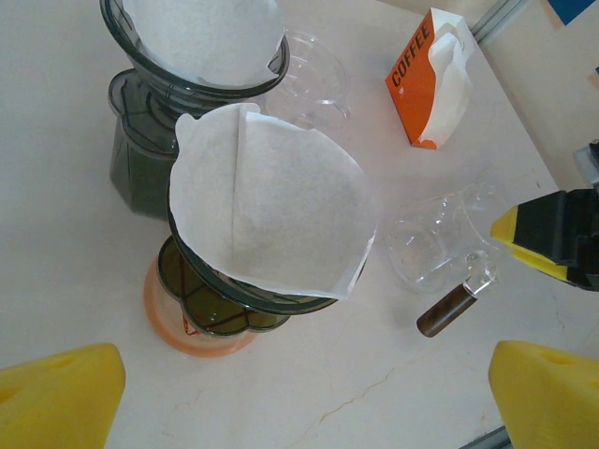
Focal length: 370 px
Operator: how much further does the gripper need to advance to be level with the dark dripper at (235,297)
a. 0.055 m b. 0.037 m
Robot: a
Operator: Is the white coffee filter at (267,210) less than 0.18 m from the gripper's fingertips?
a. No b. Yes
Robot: b
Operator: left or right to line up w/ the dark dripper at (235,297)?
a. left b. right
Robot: a
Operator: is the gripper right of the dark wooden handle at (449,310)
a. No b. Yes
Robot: a
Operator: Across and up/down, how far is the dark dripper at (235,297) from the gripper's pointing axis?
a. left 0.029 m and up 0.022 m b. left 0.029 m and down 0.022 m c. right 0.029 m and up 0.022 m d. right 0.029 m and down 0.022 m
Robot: b
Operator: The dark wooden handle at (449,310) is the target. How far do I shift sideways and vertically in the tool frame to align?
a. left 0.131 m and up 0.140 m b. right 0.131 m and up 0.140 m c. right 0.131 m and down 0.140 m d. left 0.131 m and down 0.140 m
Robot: c
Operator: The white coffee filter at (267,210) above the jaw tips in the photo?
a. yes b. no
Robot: a
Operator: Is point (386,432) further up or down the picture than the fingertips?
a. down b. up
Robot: a
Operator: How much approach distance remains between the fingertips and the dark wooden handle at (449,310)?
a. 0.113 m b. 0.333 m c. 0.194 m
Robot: c
